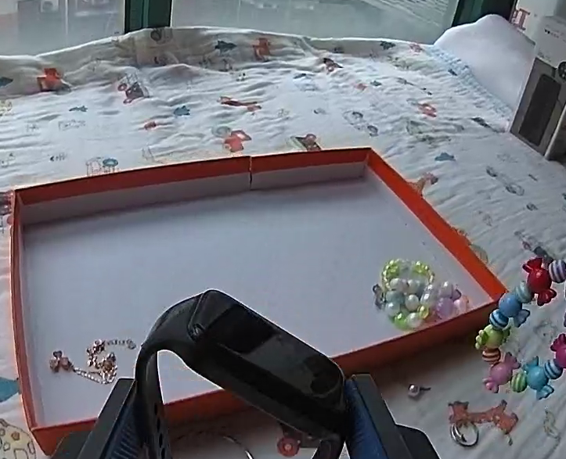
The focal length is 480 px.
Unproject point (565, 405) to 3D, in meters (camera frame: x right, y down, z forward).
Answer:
(0.195, 0.115, 0.271)

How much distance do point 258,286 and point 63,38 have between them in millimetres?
414

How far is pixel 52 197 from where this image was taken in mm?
318

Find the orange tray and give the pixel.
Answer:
[166, 414]

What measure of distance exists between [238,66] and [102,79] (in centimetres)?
17.4

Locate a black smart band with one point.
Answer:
(244, 344)

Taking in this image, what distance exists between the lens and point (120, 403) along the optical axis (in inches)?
4.03

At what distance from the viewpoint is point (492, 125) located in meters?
0.612

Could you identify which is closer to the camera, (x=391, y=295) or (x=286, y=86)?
(x=391, y=295)

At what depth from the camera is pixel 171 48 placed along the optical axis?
1.754ft

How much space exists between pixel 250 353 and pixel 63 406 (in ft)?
0.543

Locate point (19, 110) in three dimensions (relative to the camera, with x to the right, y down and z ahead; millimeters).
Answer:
(-268, -127, 432)

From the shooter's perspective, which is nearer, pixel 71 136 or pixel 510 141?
pixel 71 136

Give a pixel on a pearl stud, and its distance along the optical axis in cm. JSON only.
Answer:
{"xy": [416, 391], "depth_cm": 26.2}

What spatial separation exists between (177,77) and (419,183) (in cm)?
29.0

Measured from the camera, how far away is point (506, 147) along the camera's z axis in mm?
569

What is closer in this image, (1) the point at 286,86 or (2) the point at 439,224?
(2) the point at 439,224

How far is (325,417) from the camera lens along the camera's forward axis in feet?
0.353

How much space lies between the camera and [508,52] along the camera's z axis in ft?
2.274

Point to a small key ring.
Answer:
(463, 434)

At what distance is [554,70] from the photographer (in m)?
0.518
